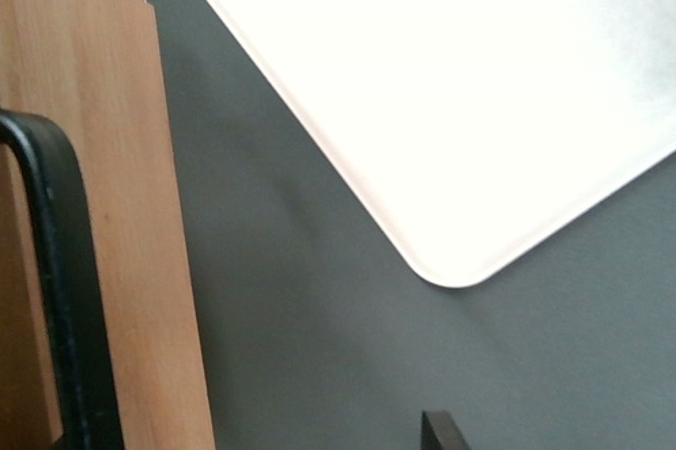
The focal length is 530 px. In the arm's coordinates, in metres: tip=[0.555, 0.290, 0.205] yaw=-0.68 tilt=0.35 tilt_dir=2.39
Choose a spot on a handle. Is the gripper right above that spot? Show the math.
Handle: at (72, 322)
Where the gripper would land: (391, 286)
Offset right in the image ≈ -0.022 m
Offset up in the image ≈ 0.040 m (measured in the arm's xy plane; from this camera angle, the point appears below the landing spot)
Image right, in the arm's axes = (cos(yaw), sin(yaw)) = (cos(-0.68), sin(-0.68)) = (0.778, -0.629)
Image up, in the arm's axes = (-sin(yaw), cos(yaw)) = (0.629, 0.778)
Move = offset right * image right + offset up * image up = -0.022 * (0.778, -0.629) + 0.040 * (0.629, 0.778) = (0.008, 0.045) m
Target = tip + move = (0.555, 0.290) + (0.008, 0.045) = (0.563, 0.335) m
Distance to move = sqrt(0.008^2 + 0.045^2) = 0.046 m
Lined up (within 0.02 m)? 0.046 >= 0.02, so no
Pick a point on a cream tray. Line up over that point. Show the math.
Cream tray: at (452, 76)
Where the gripper would land: (391, 286)
Offset right in the image ≈ 0.038 m
Offset up in the image ≈ 0.135 m
Image right, in the arm's axes = (cos(yaw), sin(yaw)) = (cos(-0.68), sin(-0.68)) = (0.778, -0.629)
Image up, in the arm's axes = (-sin(yaw), cos(yaw)) = (0.629, 0.778)
Move = offset right * image right + offset up * image up = 0.038 * (0.778, -0.629) + 0.135 * (0.629, 0.778) = (0.114, 0.081) m
Target = tip + move = (0.555, 0.290) + (0.114, 0.081) = (0.669, 0.371) m
Distance to move = sqrt(0.114^2 + 0.081^2) = 0.140 m
Already lined up (within 0.02 m)? 0.140 >= 0.02, so no
